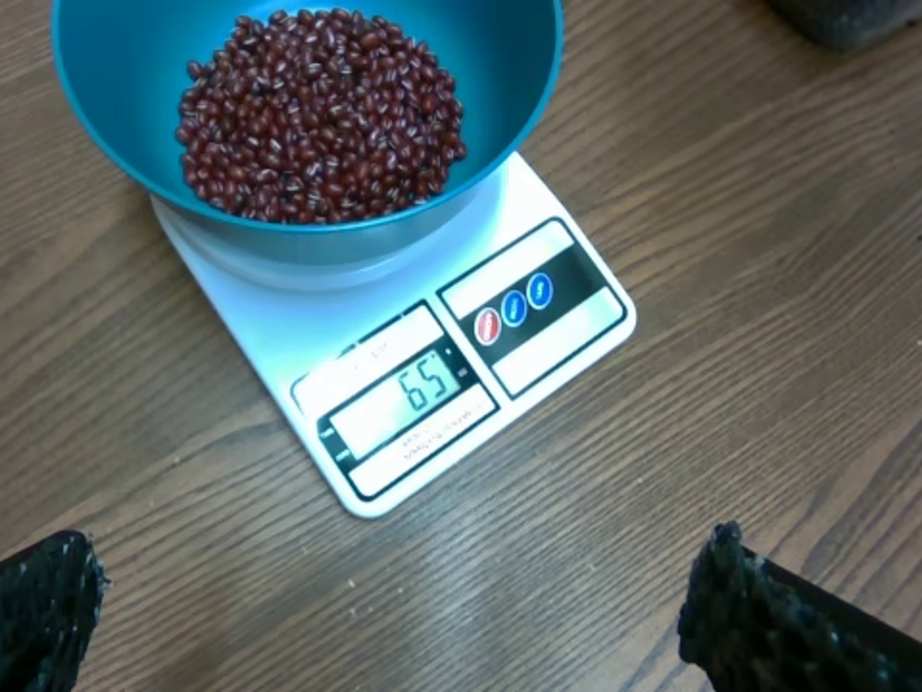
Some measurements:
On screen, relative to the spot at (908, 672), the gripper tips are higher.
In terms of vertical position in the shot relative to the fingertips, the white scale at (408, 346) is further up.
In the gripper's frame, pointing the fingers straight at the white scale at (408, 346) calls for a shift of 0.2 cm right and 4.0 cm down.
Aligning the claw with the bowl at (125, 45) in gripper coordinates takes 10.2 cm left and 7.2 cm up.
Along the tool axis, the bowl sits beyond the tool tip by 18.3 cm.
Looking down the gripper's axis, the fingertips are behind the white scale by 16.0 cm.
